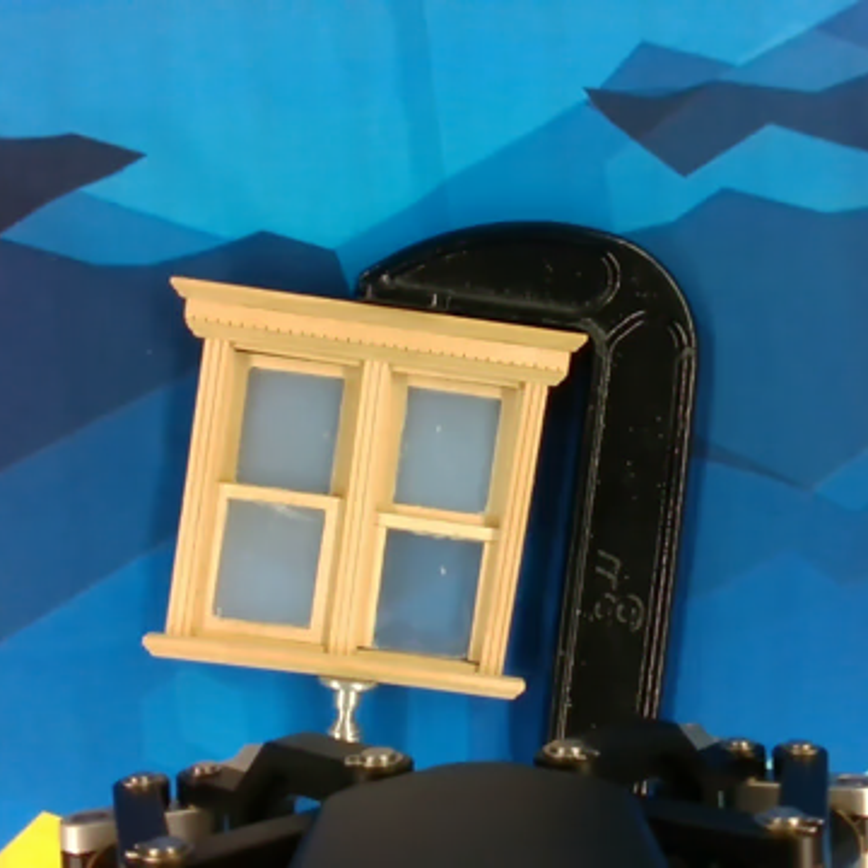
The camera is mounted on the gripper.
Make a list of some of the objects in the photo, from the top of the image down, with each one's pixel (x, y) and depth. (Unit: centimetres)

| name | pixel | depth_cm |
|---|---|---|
| wooden miniature window | [360, 478] | 42.9 |
| black metal c-clamp | [611, 654] | 43.4 |

